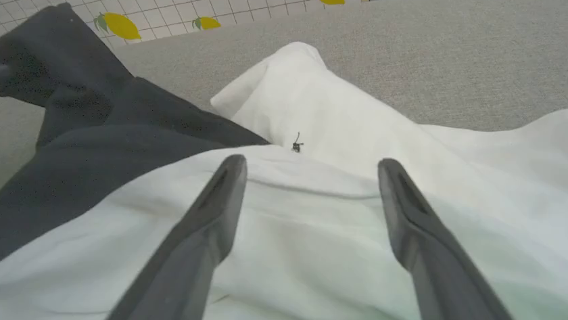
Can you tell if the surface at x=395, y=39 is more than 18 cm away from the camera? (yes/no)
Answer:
yes
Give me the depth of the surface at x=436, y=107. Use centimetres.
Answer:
about 20.8 cm
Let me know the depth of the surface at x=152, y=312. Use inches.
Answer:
about 2.4 in
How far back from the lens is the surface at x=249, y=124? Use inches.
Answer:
about 8.3 in
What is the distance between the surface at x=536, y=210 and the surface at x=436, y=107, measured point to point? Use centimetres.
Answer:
about 8.8 cm
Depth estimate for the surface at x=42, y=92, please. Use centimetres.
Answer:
about 22.8 cm
